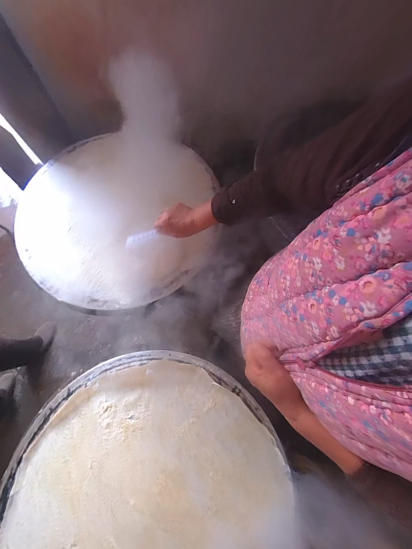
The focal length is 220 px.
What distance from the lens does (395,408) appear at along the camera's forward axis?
0.165 metres

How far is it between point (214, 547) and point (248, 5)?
87.6cm

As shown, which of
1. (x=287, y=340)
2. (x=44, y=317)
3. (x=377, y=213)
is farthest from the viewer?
(x=44, y=317)

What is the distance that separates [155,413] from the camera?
511 mm

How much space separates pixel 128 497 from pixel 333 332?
1.845ft

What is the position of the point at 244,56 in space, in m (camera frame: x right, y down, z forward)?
(0.061, -0.345, 0.342)

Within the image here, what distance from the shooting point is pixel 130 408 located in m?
0.514

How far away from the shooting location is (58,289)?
600 mm

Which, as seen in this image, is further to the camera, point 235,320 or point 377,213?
point 235,320

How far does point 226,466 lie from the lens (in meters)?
0.478

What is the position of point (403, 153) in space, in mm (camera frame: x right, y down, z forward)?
(142, -87, 156)

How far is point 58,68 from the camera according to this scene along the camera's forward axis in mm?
734

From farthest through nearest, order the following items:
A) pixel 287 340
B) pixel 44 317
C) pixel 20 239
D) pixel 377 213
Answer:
pixel 44 317, pixel 20 239, pixel 287 340, pixel 377 213

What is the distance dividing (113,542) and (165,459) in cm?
16.7

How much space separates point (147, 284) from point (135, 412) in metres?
0.311

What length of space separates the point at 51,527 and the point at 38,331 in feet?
3.408

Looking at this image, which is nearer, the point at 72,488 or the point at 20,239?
the point at 72,488

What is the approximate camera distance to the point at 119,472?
0.472 m

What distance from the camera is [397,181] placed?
0.504ft

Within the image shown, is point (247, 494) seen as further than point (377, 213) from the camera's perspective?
Yes

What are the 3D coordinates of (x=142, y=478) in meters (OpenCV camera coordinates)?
(-0.136, 0.438, 0.466)

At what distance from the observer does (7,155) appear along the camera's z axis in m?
1.233

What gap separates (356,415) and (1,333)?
1.771m
